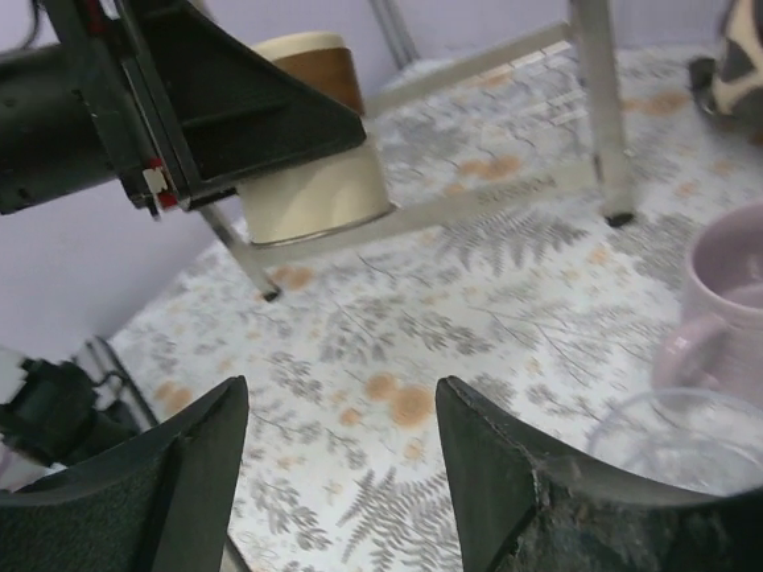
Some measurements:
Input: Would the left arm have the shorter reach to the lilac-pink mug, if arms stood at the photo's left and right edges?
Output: no
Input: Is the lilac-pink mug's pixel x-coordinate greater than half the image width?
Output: yes
